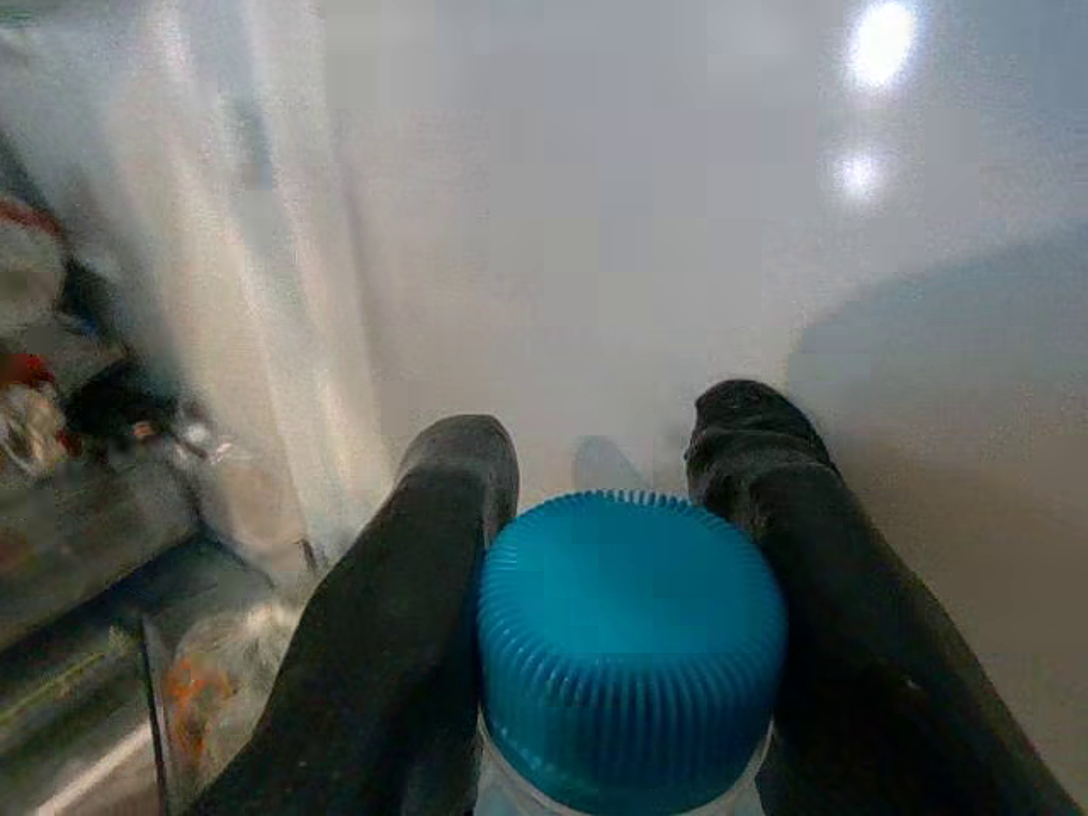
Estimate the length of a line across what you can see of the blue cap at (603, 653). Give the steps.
Actual size ~ 2.7 cm
Edges: (480, 653), (784, 653)
Size in the image = 784 - 480 = 304 px
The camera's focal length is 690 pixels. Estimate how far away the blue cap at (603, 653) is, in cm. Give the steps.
Depth = focal length * actual size / size in the image = 690 * 2.7 / 304 = 6.1 cm
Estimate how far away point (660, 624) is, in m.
0.061
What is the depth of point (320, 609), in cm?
6.1
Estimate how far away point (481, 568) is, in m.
0.069
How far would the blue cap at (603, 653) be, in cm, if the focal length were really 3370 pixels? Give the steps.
Depth = focal length * actual size / size in the image = 3370 * 2.7 / 304 = 29.9 cm
